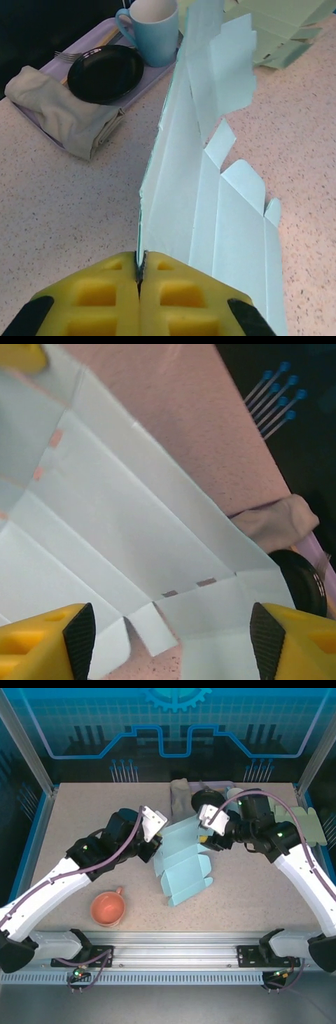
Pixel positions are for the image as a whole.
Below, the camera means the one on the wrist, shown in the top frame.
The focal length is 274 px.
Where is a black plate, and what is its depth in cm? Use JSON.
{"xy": [105, 72], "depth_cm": 53.4}
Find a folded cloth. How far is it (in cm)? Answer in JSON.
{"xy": [63, 112], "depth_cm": 45.2}
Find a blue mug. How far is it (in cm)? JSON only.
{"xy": [152, 31], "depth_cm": 45.2}
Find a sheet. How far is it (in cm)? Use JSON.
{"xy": [206, 203], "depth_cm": 25.5}
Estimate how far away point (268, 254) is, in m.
0.317
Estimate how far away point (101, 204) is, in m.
0.420
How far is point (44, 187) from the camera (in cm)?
45.0
